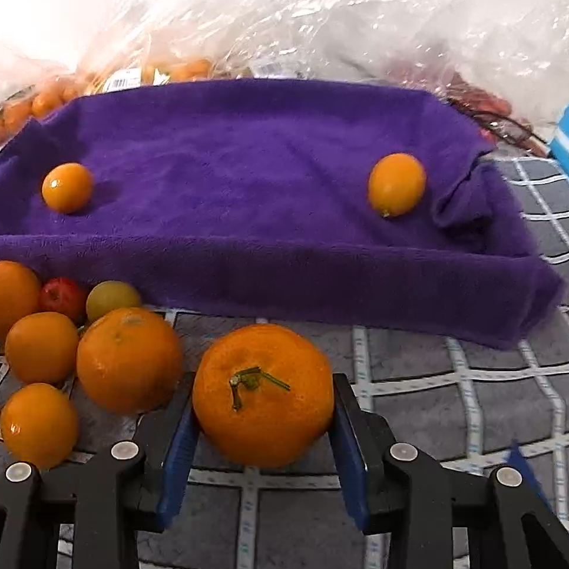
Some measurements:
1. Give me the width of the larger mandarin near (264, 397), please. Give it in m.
0.040 meters.
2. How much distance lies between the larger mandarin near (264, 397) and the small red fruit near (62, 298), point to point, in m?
0.111 meters.
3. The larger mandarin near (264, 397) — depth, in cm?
9.1 centimeters.
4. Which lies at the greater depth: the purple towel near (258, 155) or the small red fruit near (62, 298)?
The purple towel.
